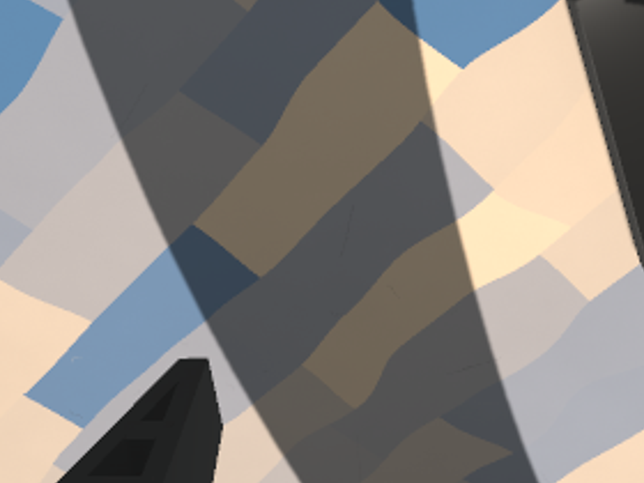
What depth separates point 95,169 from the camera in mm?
247

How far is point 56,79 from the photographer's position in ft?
0.760

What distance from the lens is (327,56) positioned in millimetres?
221

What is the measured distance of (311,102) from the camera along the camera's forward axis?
0.229 m

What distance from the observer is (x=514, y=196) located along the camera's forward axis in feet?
0.787

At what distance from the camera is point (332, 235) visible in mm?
253

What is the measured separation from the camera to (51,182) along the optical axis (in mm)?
250
